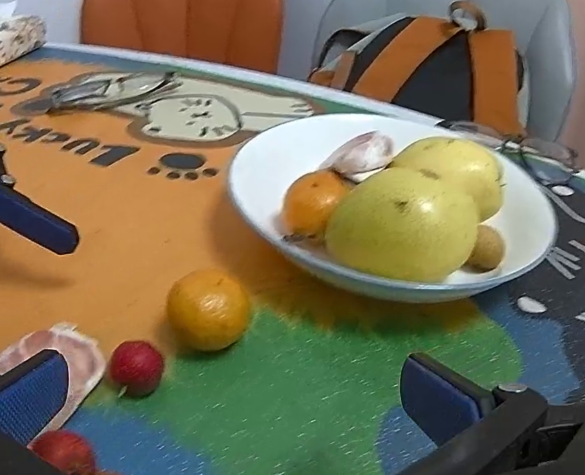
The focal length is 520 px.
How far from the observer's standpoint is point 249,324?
0.26 m

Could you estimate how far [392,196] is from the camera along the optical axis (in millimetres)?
251

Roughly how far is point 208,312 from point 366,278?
0.07 m

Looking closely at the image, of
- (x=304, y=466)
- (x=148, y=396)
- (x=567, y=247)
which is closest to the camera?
(x=304, y=466)

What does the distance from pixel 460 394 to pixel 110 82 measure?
55.4cm

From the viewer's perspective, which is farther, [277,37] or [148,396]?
[277,37]

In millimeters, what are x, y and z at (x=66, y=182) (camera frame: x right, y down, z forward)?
(-170, -41, 363)

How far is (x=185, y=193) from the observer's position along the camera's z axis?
0.36 meters

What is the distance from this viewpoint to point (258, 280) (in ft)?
0.94

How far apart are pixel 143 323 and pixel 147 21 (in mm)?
1046

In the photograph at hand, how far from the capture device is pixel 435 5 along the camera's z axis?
0.83 metres

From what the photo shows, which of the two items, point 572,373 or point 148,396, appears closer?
point 148,396

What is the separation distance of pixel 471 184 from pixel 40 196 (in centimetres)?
29.1

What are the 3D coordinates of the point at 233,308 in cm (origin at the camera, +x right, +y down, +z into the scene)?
(-2.6, 3.1, 22.7)

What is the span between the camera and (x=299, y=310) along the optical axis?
0.27 m

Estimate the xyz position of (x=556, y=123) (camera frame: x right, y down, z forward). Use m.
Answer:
(0.402, -0.168, 0.698)

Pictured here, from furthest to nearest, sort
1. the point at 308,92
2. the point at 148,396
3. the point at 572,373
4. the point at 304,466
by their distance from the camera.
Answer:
the point at 308,92 → the point at 572,373 → the point at 148,396 → the point at 304,466

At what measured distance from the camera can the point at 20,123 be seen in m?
0.45

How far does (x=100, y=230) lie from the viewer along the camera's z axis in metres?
0.32

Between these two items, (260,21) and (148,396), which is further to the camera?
(260,21)

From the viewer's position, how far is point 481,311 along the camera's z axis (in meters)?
0.28

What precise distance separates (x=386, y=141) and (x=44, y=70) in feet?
1.68

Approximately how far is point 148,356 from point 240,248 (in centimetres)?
11.5
